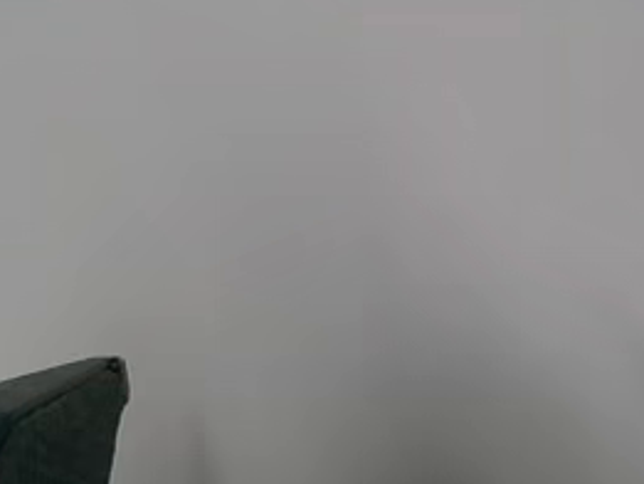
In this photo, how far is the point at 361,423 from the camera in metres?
0.14

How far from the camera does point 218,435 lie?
0.13 meters

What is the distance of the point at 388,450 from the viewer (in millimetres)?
132

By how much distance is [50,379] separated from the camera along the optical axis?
0.291ft

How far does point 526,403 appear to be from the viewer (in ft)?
0.45

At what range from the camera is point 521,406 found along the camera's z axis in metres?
0.14

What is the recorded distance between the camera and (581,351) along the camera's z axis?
0.14 metres

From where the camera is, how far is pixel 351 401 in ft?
0.45

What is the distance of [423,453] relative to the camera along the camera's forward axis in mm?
132
